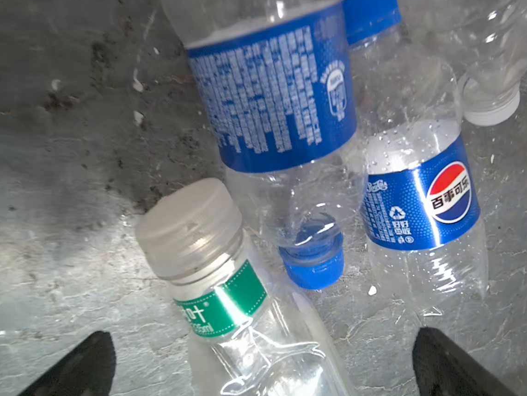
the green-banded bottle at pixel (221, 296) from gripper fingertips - 3 cm
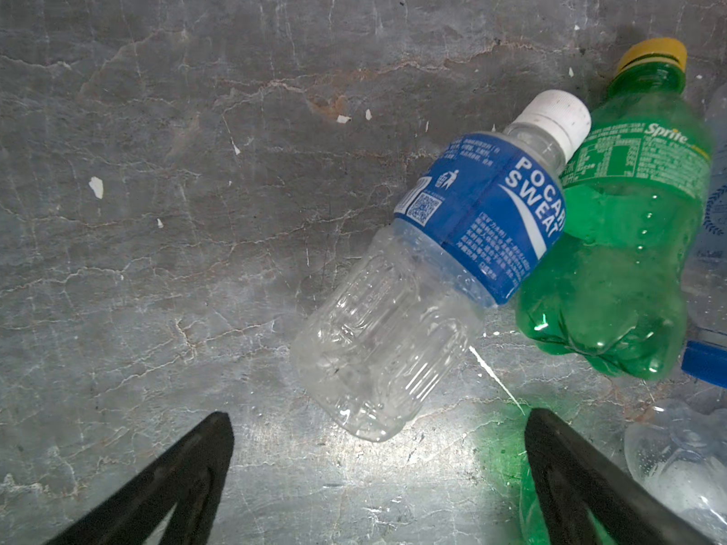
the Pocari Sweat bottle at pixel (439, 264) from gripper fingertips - 6 cm
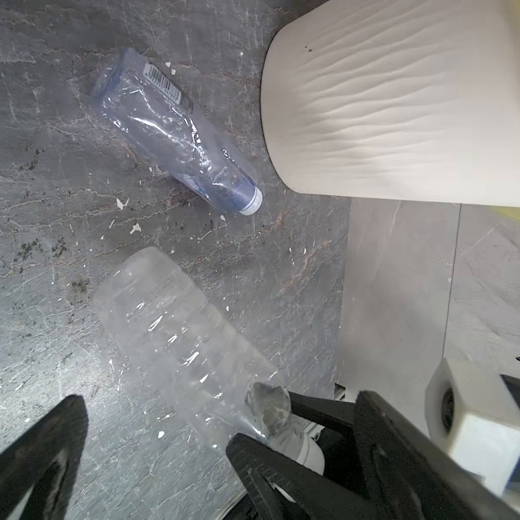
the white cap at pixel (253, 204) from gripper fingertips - 24 cm
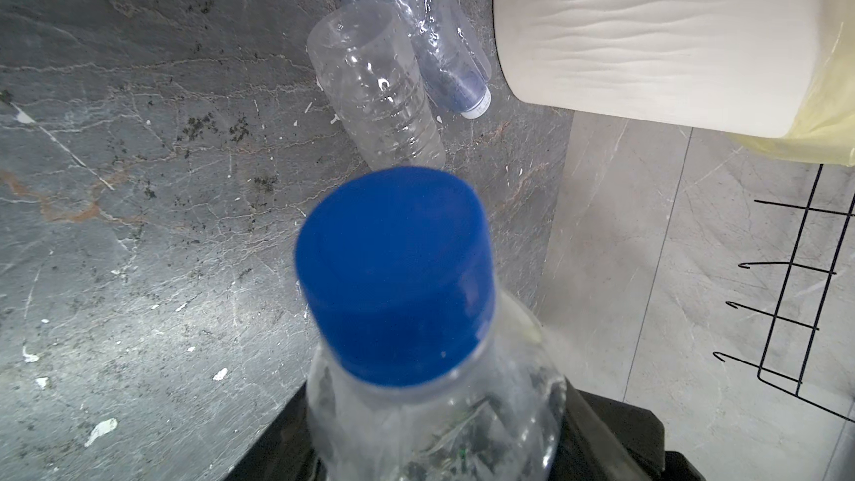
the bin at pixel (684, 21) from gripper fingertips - 30 cm
